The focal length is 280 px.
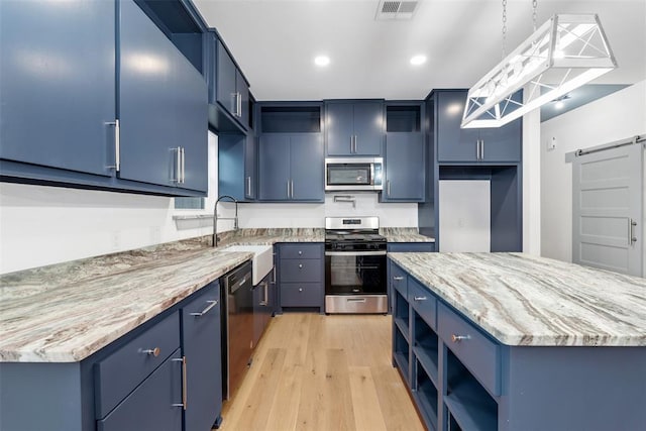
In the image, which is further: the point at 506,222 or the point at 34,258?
the point at 506,222

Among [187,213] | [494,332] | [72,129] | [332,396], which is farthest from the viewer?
[187,213]

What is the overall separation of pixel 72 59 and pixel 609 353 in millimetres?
1947

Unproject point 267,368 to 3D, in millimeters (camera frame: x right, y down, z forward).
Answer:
(-430, 1198, 2174)

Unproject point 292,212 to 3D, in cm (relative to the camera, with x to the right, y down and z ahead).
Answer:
(-43, -4, 388)

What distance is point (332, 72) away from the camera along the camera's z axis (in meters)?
2.79

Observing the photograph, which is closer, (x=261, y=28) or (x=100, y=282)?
(x=100, y=282)

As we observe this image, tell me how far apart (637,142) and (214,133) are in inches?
178

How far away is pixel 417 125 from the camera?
3.84m

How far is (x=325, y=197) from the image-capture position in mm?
3812

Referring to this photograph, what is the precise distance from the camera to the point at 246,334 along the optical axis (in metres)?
2.03

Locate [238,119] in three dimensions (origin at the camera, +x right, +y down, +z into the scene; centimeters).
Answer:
(-80, -91, 264)

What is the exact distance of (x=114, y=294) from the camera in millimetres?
1085

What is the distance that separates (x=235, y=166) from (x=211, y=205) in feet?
1.70

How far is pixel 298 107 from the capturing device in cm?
377

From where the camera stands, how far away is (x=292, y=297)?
3.30 m

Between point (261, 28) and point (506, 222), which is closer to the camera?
point (261, 28)

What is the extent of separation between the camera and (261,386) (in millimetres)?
1964

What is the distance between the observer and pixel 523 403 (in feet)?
2.67

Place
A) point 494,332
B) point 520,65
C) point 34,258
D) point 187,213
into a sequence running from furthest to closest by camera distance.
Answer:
point 187,213, point 520,65, point 34,258, point 494,332

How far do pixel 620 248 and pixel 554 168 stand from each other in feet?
4.60

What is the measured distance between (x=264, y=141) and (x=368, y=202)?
160 cm

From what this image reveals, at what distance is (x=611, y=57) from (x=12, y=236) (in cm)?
256
